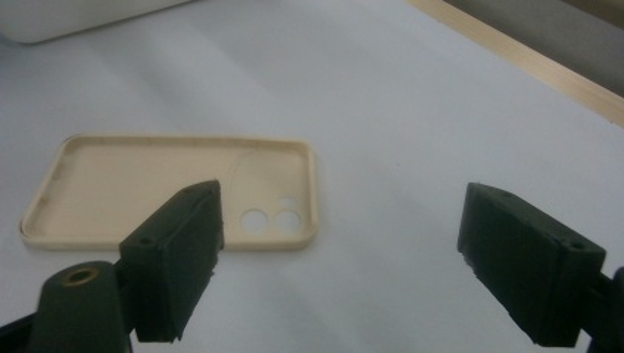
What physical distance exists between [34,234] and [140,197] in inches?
2.23

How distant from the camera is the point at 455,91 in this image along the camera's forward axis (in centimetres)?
29.3

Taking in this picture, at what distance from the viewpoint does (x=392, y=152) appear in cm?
24.5

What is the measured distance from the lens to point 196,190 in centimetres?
8.9

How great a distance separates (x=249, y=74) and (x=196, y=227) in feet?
0.751

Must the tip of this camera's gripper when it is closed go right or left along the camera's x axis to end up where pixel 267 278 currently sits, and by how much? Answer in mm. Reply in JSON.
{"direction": "left", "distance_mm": 34}

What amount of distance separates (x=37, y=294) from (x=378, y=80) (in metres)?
0.284

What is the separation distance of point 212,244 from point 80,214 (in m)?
0.154

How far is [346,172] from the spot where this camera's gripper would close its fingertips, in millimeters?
119

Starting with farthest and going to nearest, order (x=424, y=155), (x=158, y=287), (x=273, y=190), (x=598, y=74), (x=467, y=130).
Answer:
(x=598, y=74) > (x=467, y=130) > (x=424, y=155) > (x=273, y=190) > (x=158, y=287)

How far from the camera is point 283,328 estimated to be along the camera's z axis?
0.168 meters

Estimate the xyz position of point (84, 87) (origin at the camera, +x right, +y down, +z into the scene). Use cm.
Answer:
(-18.0, -7.0, 25.1)

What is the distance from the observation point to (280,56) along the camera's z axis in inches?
11.81

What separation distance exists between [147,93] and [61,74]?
0.239 feet

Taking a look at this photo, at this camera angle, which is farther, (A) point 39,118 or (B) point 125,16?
(B) point 125,16

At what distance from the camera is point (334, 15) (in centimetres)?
35.0

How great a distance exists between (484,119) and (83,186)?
0.309 m

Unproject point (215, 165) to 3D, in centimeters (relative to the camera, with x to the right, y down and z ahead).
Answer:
(-6.7, -0.7, 22.2)

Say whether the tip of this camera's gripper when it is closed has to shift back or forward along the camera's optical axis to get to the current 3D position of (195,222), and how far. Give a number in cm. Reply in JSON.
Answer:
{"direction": "back", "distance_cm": 3.5}

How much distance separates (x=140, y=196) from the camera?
0.203m

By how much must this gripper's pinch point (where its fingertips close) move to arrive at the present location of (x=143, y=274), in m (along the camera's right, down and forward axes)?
(-0.043, 0.013, -0.048)

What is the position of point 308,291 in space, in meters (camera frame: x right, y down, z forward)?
(-0.002, 0.065, 0.180)

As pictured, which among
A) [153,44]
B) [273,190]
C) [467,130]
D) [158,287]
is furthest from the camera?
[153,44]

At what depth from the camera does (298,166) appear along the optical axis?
8.98 inches

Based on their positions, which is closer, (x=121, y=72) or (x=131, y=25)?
(x=121, y=72)

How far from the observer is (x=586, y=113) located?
29.1 cm

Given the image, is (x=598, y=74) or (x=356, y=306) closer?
(x=356, y=306)
